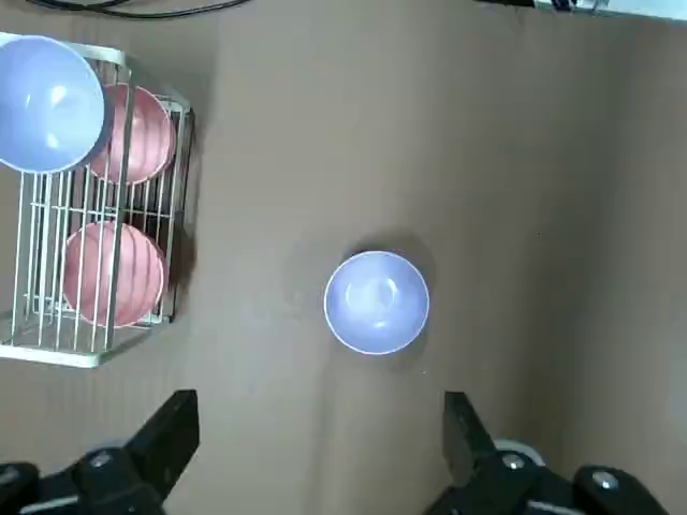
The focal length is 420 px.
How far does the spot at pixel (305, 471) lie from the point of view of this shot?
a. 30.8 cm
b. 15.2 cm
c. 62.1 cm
c.
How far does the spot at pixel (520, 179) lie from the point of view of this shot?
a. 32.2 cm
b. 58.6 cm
b.
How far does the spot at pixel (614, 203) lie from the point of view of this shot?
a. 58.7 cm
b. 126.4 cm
a.
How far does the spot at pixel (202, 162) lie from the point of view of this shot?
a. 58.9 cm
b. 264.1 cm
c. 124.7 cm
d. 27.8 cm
a.
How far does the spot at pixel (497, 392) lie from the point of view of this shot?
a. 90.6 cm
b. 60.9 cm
b.
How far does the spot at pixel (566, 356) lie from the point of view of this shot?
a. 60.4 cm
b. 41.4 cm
a.
